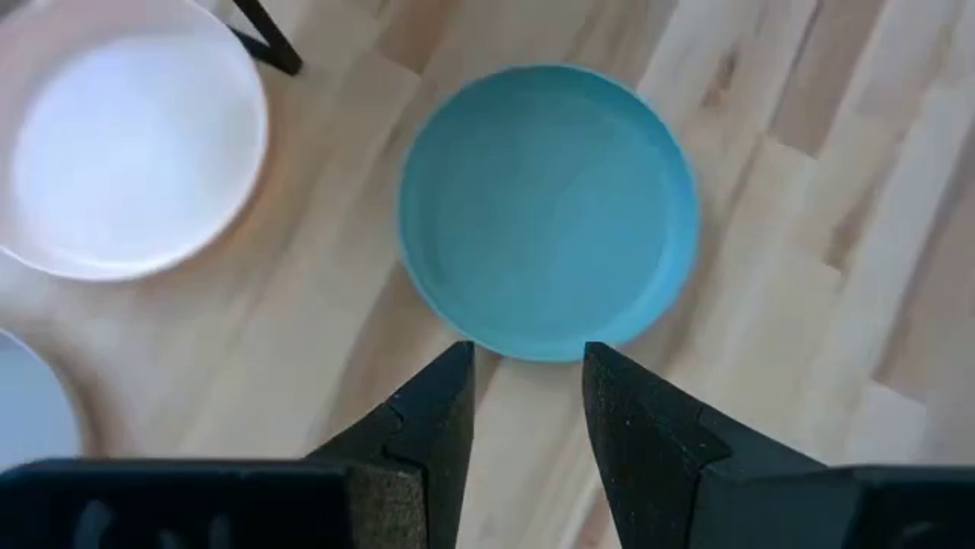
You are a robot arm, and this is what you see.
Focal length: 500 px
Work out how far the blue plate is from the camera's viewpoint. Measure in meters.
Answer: 0.322
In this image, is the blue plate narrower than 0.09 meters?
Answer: no
